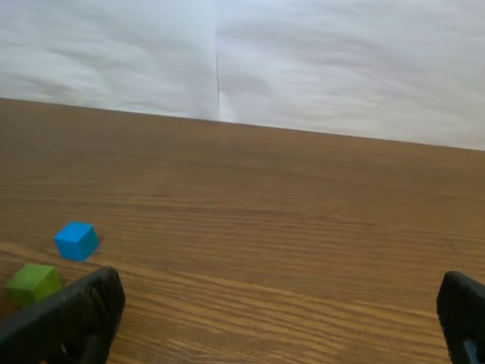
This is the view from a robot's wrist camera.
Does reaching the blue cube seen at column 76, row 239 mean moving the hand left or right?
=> That's left.
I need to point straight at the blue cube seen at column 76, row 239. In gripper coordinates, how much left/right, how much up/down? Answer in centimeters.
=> The sideways and vertical offset from the gripper's axis to the blue cube seen at column 76, row 239 is 20.2 centimeters to the left and 12.5 centimeters down.
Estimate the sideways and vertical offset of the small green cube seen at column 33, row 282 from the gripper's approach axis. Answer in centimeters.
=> Aligning the claw with the small green cube seen at column 33, row 282 in gripper coordinates takes 20.5 centimeters to the left and 12.5 centimeters down.
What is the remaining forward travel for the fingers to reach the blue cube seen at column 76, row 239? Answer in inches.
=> About 7.2 inches along the axis.
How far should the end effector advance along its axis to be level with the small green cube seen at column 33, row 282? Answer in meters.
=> Approx. 0.124 meters.
